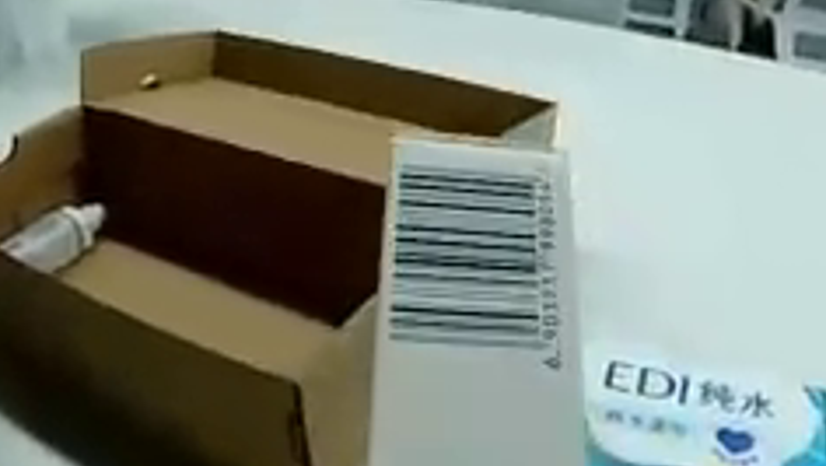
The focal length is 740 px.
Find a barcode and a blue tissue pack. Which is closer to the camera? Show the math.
Barcode: pixel (470, 275), depth ~ 9.9 cm
Blue tissue pack: pixel (726, 450), depth ~ 26.1 cm
Comparison: 9.9 < 26.1
Closer to the camera: barcode
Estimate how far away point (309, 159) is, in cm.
42.4
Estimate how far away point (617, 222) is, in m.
0.557
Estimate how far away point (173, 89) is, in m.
0.549
